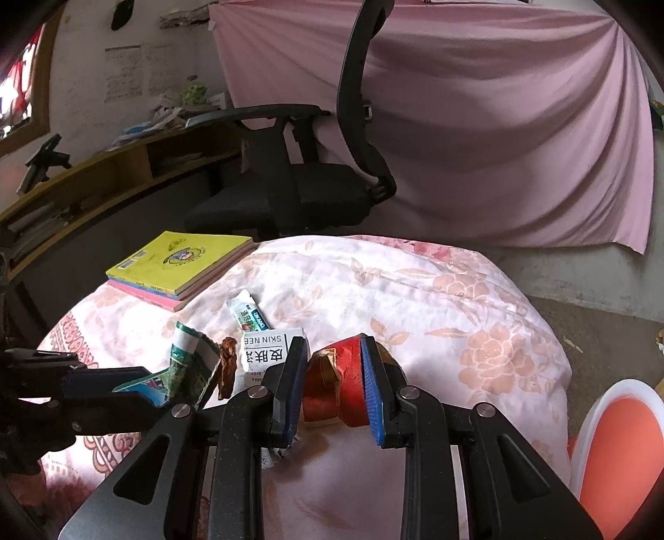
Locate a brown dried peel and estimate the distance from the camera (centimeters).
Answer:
(226, 366), 11.1 centimeters

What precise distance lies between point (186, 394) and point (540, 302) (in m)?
1.312

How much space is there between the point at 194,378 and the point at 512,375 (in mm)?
192

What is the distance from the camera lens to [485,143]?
650 mm

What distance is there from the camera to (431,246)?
28.3cm

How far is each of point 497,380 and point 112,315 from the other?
14.54 inches

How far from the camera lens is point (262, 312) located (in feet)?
0.690

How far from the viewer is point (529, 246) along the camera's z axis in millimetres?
776

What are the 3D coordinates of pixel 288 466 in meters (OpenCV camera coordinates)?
(-0.020, 0.096, 0.102)

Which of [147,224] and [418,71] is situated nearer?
[418,71]

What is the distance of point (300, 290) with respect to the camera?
225 mm

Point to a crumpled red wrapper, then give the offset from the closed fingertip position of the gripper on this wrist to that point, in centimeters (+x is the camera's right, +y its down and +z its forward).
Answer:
(346, 382), offset (0.6, 0.8, -2.7)

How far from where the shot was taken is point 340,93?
359 mm

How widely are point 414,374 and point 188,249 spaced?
311 millimetres

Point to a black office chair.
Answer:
(298, 182)

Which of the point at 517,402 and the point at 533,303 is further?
the point at 533,303

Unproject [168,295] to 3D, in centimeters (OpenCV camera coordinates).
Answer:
(-16.1, 1.9, 22.0)

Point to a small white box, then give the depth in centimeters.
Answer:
(266, 350), 12.5 centimeters

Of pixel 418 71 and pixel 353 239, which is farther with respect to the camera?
pixel 418 71

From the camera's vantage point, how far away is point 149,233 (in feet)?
2.883

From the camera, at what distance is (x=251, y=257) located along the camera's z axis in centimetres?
27.9
